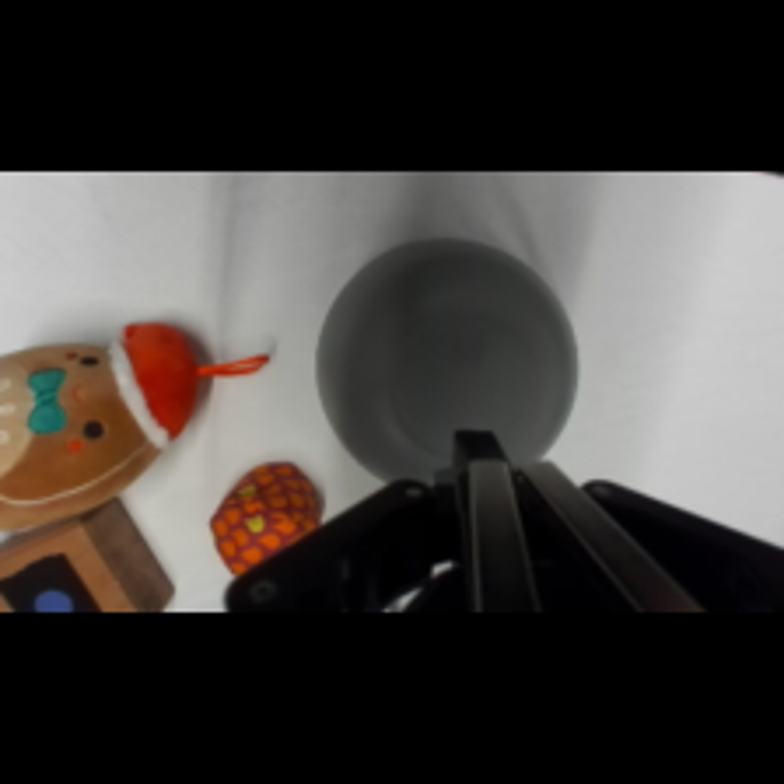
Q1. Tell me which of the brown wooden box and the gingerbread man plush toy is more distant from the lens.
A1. brown wooden box

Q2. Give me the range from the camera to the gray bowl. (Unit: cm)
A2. 23.2

